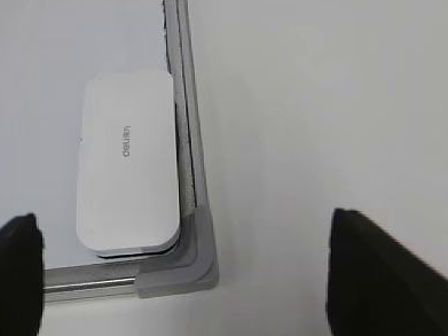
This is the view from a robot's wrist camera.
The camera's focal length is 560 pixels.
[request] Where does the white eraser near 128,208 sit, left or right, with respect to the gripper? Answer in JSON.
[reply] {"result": "left"}
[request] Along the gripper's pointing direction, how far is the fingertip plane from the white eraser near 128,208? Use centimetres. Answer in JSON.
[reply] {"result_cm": 17.6}
